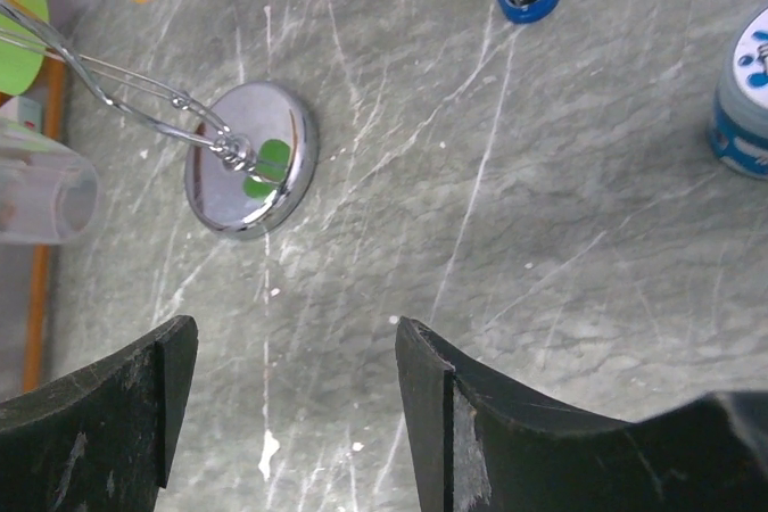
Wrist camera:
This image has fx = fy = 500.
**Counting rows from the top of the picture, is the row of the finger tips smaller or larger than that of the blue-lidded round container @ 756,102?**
The row number is larger for the finger tips.

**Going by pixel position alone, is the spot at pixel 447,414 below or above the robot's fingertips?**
The spot at pixel 447,414 appears below the robot's fingertips in the photo.

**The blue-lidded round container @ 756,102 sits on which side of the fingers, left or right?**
The answer is right.

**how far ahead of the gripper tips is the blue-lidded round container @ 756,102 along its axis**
Approx. 4 inches.

